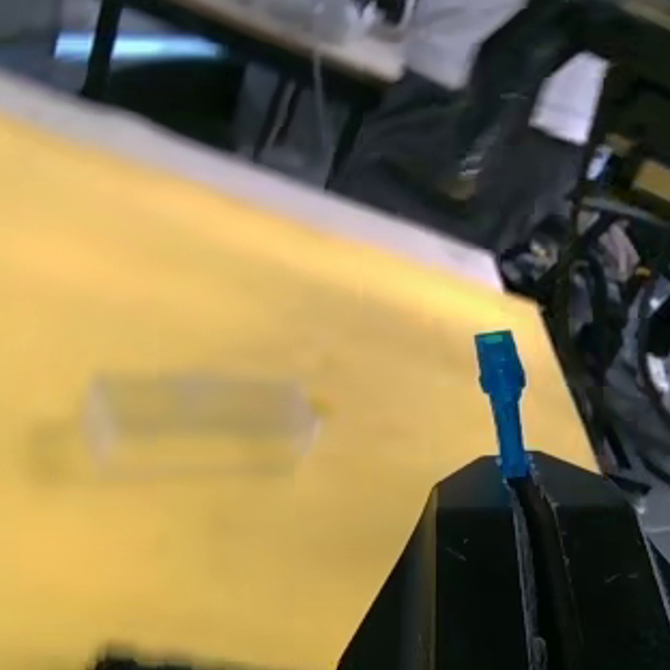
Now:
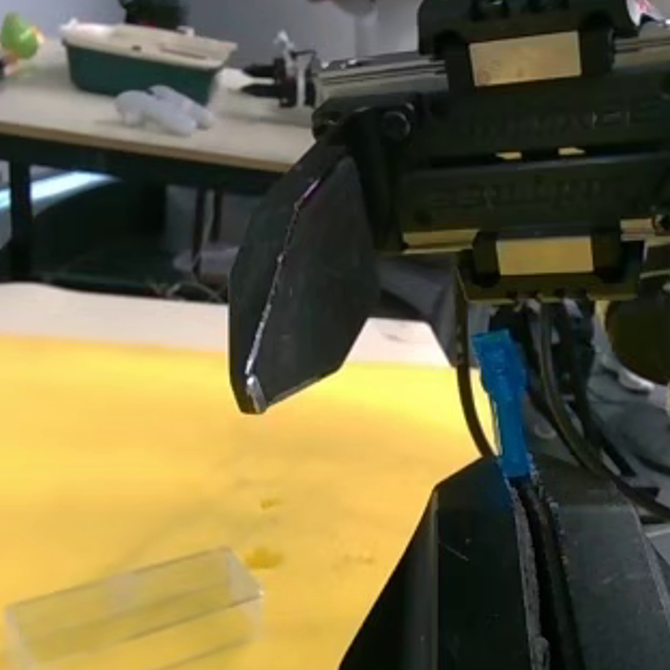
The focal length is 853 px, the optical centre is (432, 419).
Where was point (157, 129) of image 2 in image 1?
[261, 11]
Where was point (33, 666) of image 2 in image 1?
[102, 438]
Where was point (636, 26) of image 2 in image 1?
moved
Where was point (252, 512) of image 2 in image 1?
[313, 366]
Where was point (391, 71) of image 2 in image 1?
moved
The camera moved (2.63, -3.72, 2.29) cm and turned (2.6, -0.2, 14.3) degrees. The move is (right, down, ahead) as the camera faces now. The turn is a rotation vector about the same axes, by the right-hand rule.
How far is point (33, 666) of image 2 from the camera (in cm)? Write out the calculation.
In image 1: (102, 438)
Lens distortion: small
Corrected for the turn = (102, 438) rotated by (-2.6, 0.2, -14.3) degrees = (124, 557)
Shift in y = 557 - 666 = -109 px
Pixels from centre = 557 - 419 = 138 px
Depth = (focal length · move down - pixels from centre · move ahead) / shift = (853 · (-3.72) - 138 · 2.29) / (-109) = (-3173.16 - 316.02) / (-109) = -3489.18 / (-109) = 32.0 cm
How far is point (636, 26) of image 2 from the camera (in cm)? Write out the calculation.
In image 1: it moved, so can't triangulate
Depth by eye ≈ 14.7 cm
